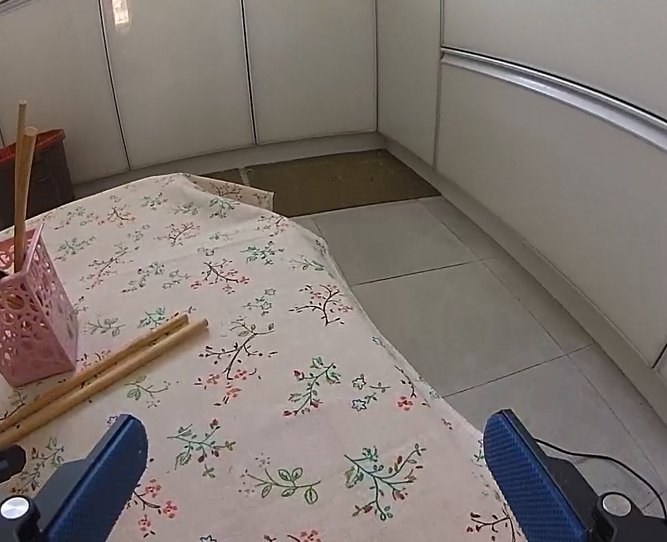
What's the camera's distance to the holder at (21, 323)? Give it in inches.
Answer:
9.7
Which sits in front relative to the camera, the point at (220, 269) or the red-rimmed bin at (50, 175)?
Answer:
point at (220, 269)
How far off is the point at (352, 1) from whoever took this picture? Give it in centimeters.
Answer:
108.5
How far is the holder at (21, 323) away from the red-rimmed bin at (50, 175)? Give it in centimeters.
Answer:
85.2
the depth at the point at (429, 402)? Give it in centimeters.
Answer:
28.3
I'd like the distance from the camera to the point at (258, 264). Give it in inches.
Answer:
15.7
